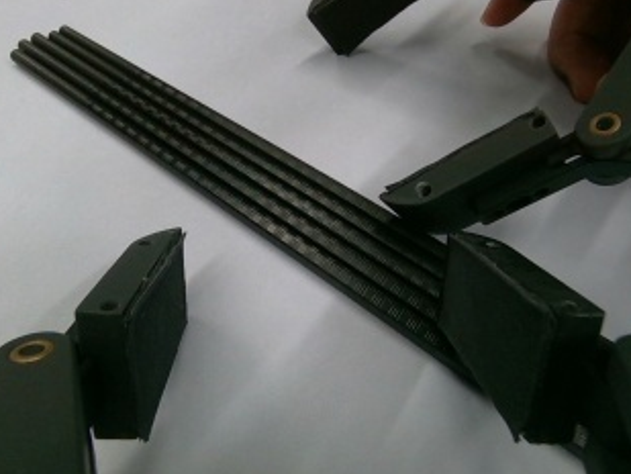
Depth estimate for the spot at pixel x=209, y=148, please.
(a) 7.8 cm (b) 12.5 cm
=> (b) 12.5 cm
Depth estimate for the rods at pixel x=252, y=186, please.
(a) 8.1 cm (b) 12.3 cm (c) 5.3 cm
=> (b) 12.3 cm
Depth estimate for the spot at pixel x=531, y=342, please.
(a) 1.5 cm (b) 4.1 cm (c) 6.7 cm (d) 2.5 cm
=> (c) 6.7 cm
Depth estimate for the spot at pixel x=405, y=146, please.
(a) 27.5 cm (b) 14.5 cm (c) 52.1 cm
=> (b) 14.5 cm
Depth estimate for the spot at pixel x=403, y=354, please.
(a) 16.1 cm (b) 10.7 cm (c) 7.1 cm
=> (b) 10.7 cm
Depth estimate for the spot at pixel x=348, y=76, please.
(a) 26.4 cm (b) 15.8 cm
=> (b) 15.8 cm
